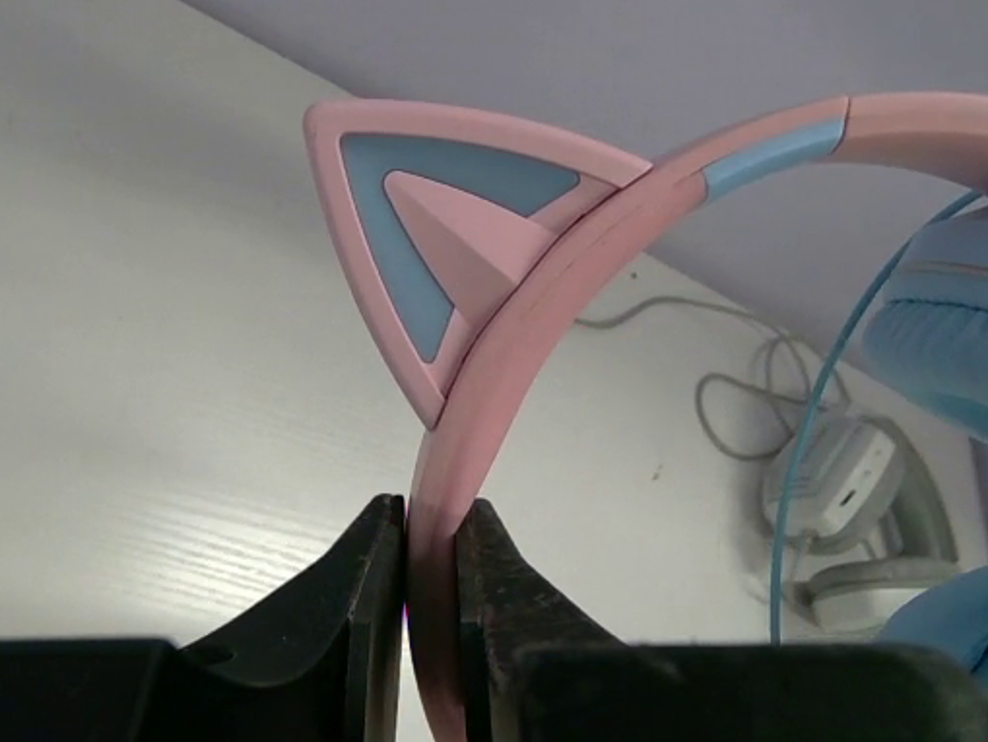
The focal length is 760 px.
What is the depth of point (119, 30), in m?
0.423
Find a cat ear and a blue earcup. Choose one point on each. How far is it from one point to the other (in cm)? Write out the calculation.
Cat ear: at (445, 199), depth ~ 11.7 cm
Blue earcup: at (971, 335), depth ~ 12.8 cm
Difference in the image plane ~ 9.1 cm
Depth difference = 12.8 - 11.7 = 1.1 cm
Distance = sqrt(difference in the image plane**2 + depth difference**2) = sqrt(9.1**2 + 1.1**2) = 9.2 cm
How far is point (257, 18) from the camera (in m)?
0.463
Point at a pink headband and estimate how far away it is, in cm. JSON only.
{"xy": [519, 276], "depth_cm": 11.9}
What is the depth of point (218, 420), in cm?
38.6
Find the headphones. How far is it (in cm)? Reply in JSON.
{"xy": [480, 224], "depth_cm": 11.8}
